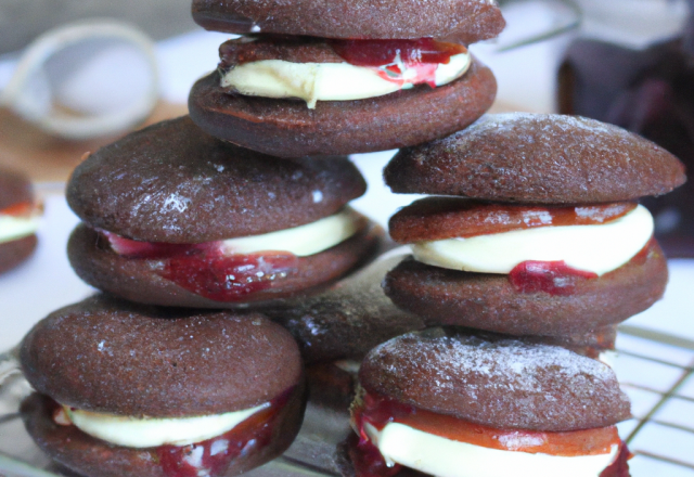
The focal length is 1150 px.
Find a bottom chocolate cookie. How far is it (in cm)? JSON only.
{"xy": [527, 308], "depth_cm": 25.1}
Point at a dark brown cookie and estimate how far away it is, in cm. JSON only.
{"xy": [178, 296], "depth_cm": 26.6}
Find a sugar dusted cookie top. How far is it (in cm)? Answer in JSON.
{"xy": [538, 163], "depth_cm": 24.6}
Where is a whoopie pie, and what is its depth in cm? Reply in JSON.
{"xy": [213, 221], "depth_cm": 25.9}
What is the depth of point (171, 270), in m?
0.265
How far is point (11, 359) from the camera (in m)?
0.310
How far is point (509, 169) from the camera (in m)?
0.247
